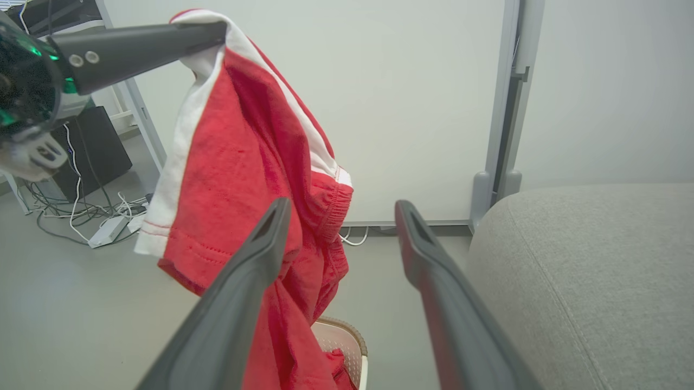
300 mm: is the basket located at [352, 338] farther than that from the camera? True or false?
true
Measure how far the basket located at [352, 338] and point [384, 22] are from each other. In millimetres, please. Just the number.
645
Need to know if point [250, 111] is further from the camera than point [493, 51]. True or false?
false
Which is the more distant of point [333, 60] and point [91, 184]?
point [91, 184]
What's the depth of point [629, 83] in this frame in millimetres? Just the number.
552
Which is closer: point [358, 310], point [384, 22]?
point [384, 22]
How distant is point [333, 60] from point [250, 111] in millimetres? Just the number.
555
